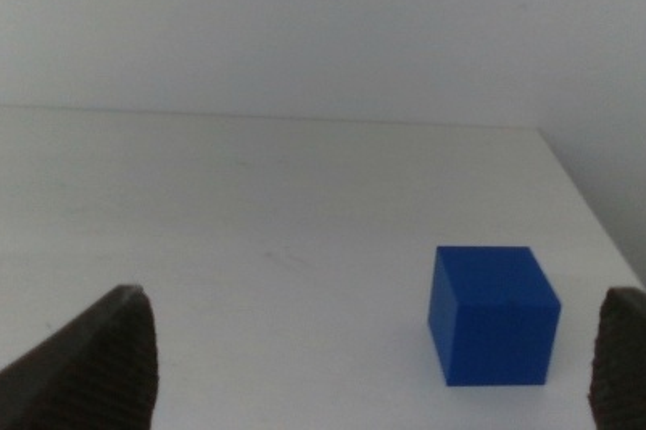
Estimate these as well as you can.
TCP to the blue cube near (493, 314) along tool axis (m): 0.188
the blue cube near (493, 314) L/R: right
